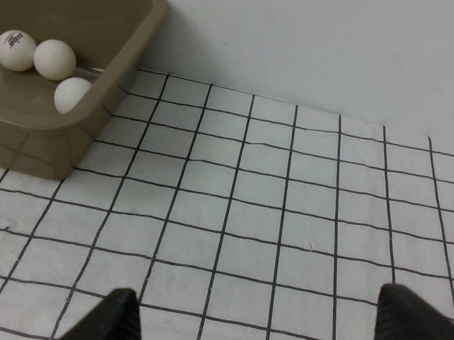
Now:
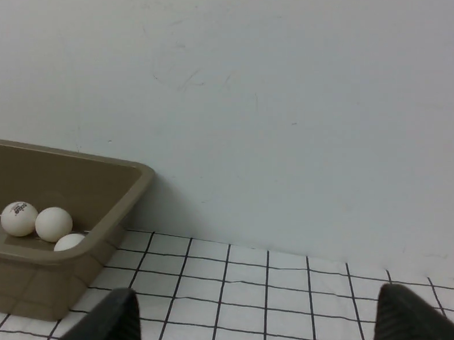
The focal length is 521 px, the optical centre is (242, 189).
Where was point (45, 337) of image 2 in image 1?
[46, 200]
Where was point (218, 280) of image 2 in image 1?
[238, 140]
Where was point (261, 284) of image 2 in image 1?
[285, 147]
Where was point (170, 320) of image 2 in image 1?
[182, 187]
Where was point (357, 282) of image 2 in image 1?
[393, 151]
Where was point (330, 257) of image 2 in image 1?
[366, 118]
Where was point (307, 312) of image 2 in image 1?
[332, 186]
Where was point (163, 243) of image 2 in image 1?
[179, 90]
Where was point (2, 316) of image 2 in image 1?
[0, 171]
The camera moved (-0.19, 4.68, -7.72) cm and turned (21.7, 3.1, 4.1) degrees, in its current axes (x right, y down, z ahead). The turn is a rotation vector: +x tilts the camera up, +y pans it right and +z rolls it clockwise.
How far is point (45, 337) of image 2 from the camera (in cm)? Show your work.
Same point in image 1: (46, 200)
Lens distortion: small
Without the rotation = (46, 200) rotated by (-21.7, -3.1, -4.1) degrees = (2, 429)
Parallax in y = 429 - 337 = 92 px
Pixels from centre = 429 - 189 = 240 px
Depth = (focal length * move down - pixels from centre * move ahead) / parallax = (521 * 4.68 - 240 * (-7.72)) / 92 = (2438.28 - (-1852.8)) / 92 = 4291.08 / 92 = 46.6 cm
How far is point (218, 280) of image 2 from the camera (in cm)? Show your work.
Same point in image 1: (238, 140)
Lens distortion: small
Without the rotation = (238, 140) rotated by (-21.7, -3.1, -4.1) degrees = (212, 343)
Parallax in y = 343 - 280 = 63 px
Pixels from centre = 343 - 189 = 154 px
Depth = (focal length * move down - pixels from centre * move ahead) / parallax = (521 * 4.68 - 154 * (-7.72)) / 63 = (2438.28 - (-1188.88)) / 63 = 3627.16 / 63 = 57.6 cm
